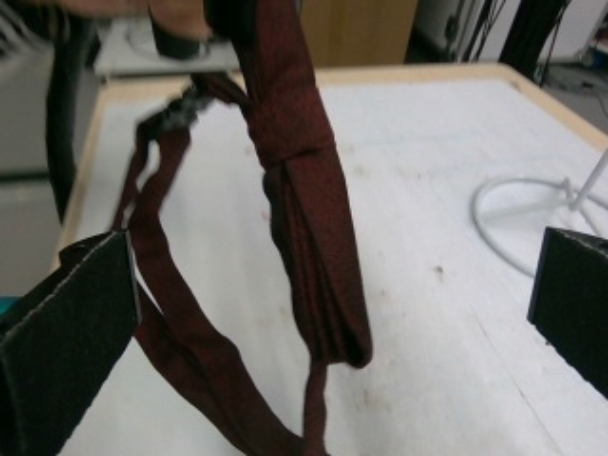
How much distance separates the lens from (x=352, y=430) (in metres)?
0.22

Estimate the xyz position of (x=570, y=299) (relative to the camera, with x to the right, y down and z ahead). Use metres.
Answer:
(0.049, 0.013, 0.078)

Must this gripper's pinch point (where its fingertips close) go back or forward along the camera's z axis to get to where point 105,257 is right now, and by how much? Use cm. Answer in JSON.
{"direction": "back", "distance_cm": 3.5}

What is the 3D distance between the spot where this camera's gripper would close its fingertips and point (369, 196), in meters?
0.26

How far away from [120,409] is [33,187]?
138.6 centimetres

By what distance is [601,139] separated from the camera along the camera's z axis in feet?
1.59

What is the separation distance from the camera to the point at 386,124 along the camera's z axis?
0.46m

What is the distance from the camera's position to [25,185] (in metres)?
1.33

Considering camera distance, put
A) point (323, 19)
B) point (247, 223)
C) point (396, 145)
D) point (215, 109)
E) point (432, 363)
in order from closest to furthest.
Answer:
1. point (432, 363)
2. point (247, 223)
3. point (396, 145)
4. point (215, 109)
5. point (323, 19)

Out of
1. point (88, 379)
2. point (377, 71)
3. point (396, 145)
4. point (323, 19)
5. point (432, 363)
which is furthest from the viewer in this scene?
point (323, 19)

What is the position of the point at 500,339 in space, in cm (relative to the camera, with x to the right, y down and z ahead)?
(12.4, 7.0, 26.5)

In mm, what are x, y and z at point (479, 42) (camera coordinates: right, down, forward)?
(500, -528, 1188)

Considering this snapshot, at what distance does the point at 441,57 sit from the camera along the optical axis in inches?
81.91

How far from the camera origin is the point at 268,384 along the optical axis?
232 millimetres

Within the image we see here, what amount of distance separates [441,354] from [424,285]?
5.3 cm

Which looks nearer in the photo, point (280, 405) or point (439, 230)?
point (280, 405)

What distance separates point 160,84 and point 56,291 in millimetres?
499

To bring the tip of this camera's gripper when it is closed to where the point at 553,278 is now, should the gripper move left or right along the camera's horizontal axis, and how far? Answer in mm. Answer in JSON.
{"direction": "right", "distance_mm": 44}

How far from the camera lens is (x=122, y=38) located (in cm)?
222.4

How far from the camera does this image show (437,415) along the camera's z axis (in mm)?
226

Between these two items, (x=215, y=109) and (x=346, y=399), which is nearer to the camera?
(x=346, y=399)

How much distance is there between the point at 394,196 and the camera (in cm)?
36.4

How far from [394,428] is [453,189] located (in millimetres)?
228

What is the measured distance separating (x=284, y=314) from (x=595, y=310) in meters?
0.21

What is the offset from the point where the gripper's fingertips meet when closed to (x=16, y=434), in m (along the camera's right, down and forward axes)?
(-0.043, 0.021, -0.059)

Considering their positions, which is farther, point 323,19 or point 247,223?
point 323,19
